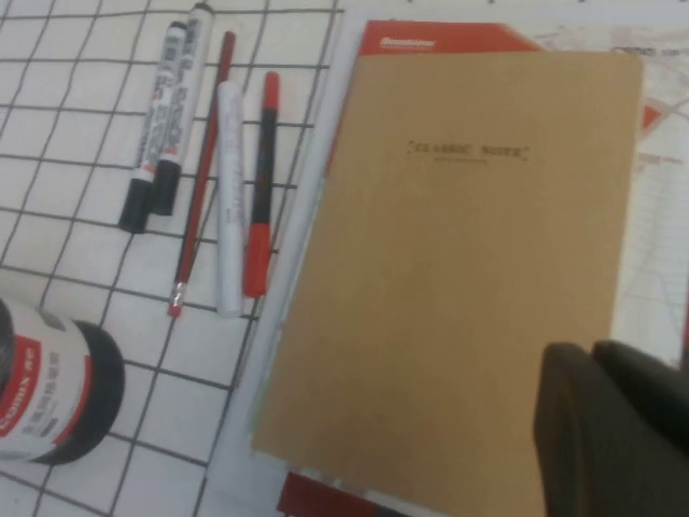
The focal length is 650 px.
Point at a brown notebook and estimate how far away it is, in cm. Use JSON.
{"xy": [463, 270], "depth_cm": 30.2}
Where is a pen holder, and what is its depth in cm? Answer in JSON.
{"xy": [48, 393], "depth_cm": 30.8}
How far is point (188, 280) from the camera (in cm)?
37.3
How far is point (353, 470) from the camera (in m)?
0.289
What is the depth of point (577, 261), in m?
0.287
